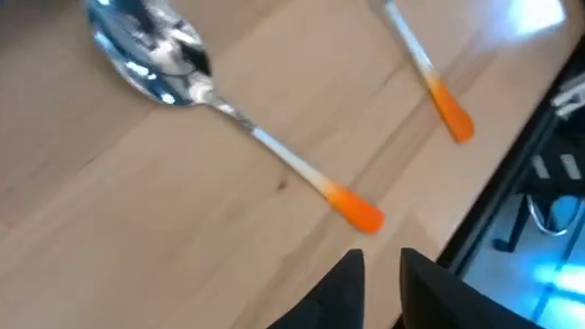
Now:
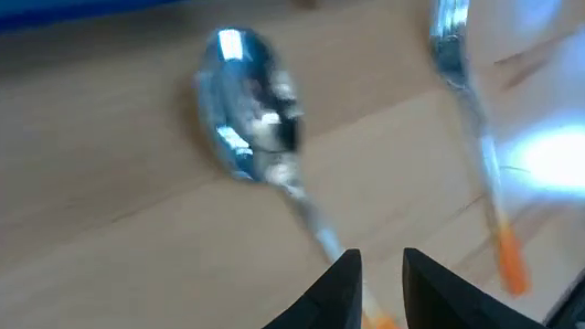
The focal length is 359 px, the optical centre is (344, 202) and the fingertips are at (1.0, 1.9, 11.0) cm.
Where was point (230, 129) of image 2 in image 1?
[129, 62]
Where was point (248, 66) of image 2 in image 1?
[120, 3]
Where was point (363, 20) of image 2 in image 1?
out of view
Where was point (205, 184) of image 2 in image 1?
[141, 118]
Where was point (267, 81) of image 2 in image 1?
[145, 10]
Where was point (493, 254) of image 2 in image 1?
[433, 108]
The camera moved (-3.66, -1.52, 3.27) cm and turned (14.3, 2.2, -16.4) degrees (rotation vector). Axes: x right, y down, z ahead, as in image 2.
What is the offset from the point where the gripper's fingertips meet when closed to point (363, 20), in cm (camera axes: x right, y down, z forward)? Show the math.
In image 1: out of view, so can't triangulate
Depth by eye: about 15.9 cm
Right of the camera: about 0.9 cm
Down from the camera: about -8.2 cm
From the fingertips = (right, down, depth) - fingertips = (0.9, -8.2, 15.9) - (1.0, 1.9, 11.0) = (-0.1, -10.1, 4.9) cm
If I closed now, would that point be between the fingertips? no
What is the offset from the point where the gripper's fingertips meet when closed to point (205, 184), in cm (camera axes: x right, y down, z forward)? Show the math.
In image 1: (141, 118)
Lens distortion: small
Without the rotation = (141, 118) rotated by (-14.3, -2.2, 16.4) degrees = (151, 153)
Disparity in x = 151 - 205 = -54 px
Pixels from centre = 151 - 344 = -193 px
Depth = (focal length * move right - pixels from centre * move ahead) / disparity = (359 * (-3.66) - (-193) * 3.27) / (-54) = (-1313.94 - (-631.11)) / (-54) = -682.83 / (-54) = 12.6 cm
Right of the camera = (x - centre x) * depth / focal length = (205 - 344) * 12.6 / 359 = -4.9 cm
Down from the camera = (y - centre y) * depth / focal length = (184 - 202) * 12.6 / 359 = -0.6 cm
From the fingertips = (right, down, depth) - fingertips = (-4.9, -0.6, 12.6) - (1.0, 1.9, 11.0) = (-5.9, -2.5, 1.6) cm
If I closed now, would that point be between the fingertips? no
